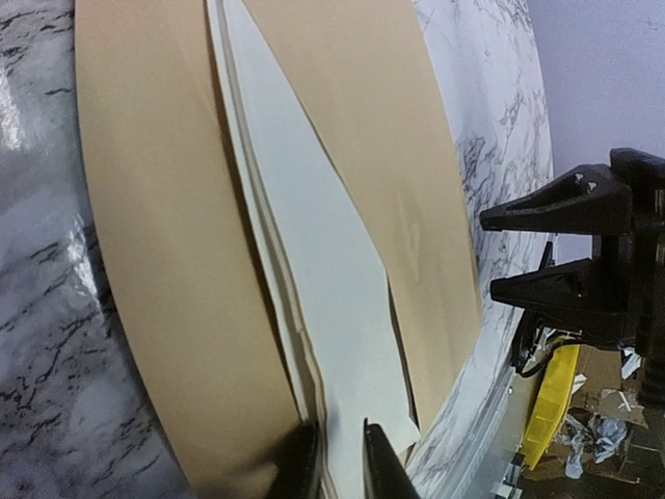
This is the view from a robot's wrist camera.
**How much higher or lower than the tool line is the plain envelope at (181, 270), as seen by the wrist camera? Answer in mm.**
56 mm up in the wrist view.

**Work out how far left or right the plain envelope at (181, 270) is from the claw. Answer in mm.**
34 mm left, more or less.

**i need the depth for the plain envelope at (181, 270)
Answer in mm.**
I'd say 68 mm.

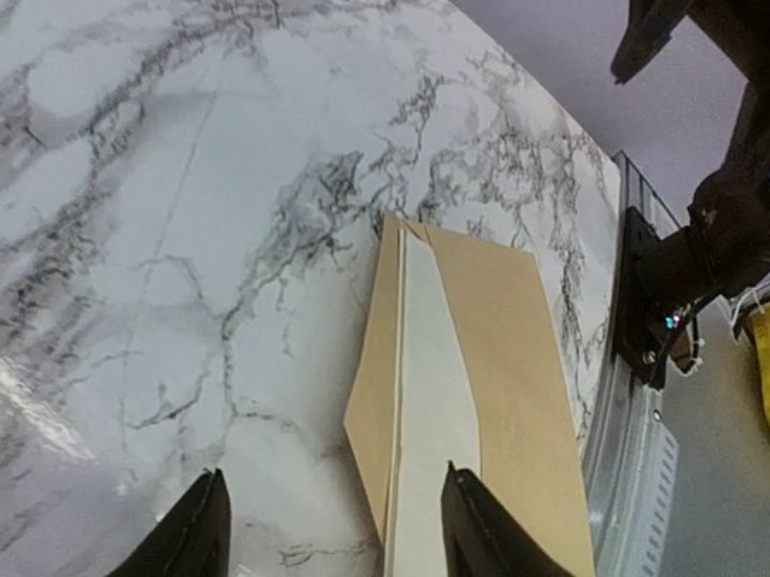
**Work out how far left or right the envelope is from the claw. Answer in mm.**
89 mm right, more or less.

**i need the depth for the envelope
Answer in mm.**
I'd say 264 mm.

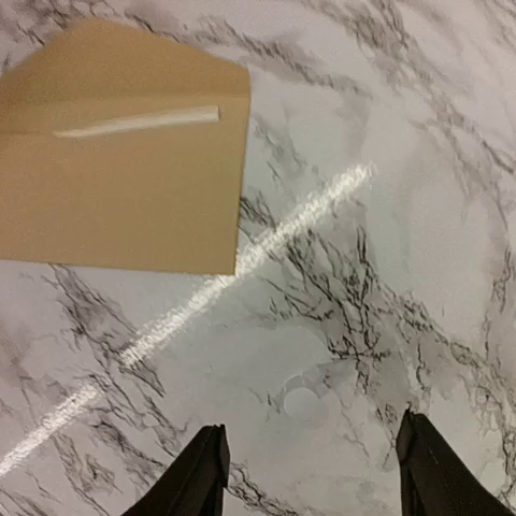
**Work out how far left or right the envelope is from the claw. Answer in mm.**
119 mm left, more or less.

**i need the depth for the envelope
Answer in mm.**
I'd say 207 mm.

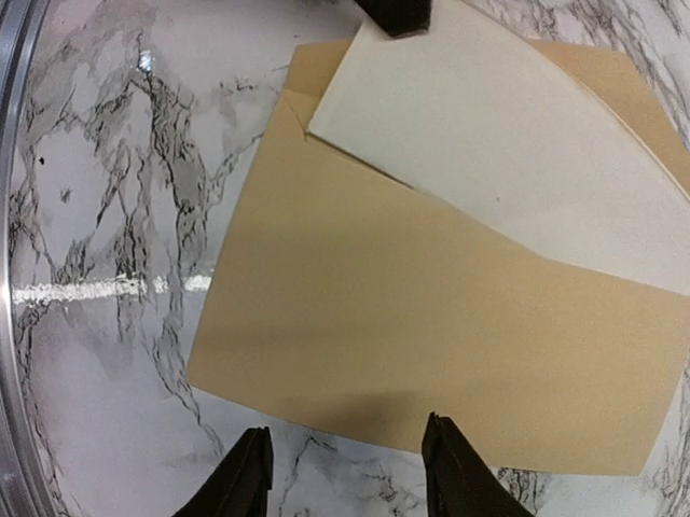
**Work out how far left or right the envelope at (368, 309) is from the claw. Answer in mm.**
10 mm right, more or less.

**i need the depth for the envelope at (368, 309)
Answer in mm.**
I'd say 121 mm.

